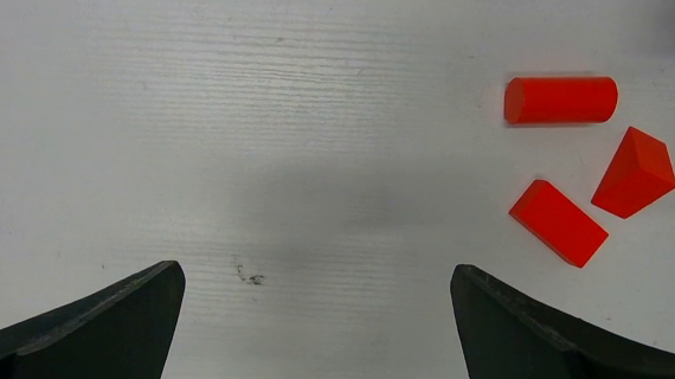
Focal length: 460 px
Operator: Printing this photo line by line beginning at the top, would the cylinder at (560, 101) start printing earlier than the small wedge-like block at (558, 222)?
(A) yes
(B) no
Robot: A
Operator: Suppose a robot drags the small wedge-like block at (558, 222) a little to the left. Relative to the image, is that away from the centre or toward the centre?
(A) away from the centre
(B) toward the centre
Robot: B
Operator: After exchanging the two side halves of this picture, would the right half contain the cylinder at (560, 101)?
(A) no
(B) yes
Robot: A
